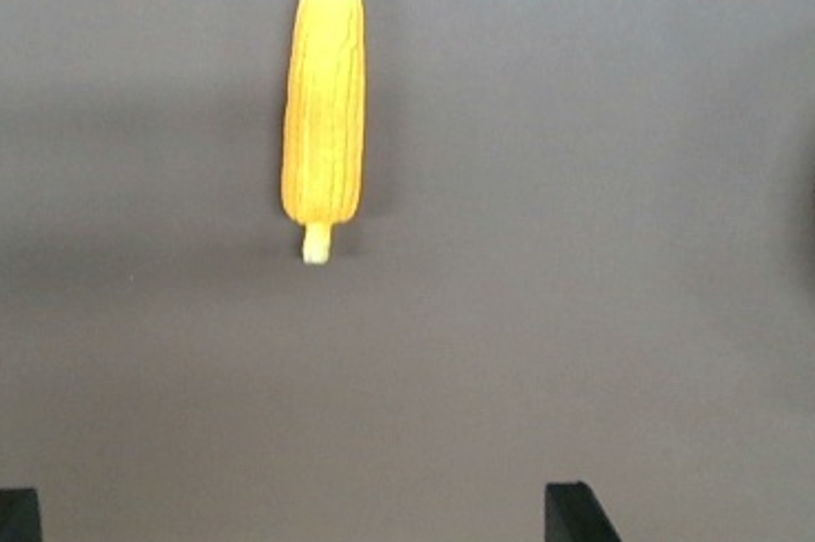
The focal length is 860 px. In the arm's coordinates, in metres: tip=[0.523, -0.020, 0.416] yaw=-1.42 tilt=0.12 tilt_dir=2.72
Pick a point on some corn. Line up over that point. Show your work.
Corn: pixel (320, 182)
Spot straight below the gripper: (372, 137)
Gap right in the picture: about -0.030 m
Gap up in the picture: about -0.021 m
Picture right, in the arm's axes = (cos(yaw), sin(yaw)) = (cos(-1.42), sin(-1.42)) = (0.150, -0.989)
Picture up, in the arm's axes = (-sin(yaw), cos(yaw)) = (0.989, 0.150)
Move = gap right * picture right + gap up * picture up = -0.030 * (0.150, -0.989) + (-0.021) * (0.989, 0.150) = (-0.025, 0.027) m
Target = tip + move = (0.523, -0.020) + (-0.025, 0.027) = (0.498, 0.007) m
Distance to move = sqrt((-0.025)^2 + 0.027^2) = 0.037 m
Already lined up (within 0.02 m)? 0.037 >= 0.02, so no
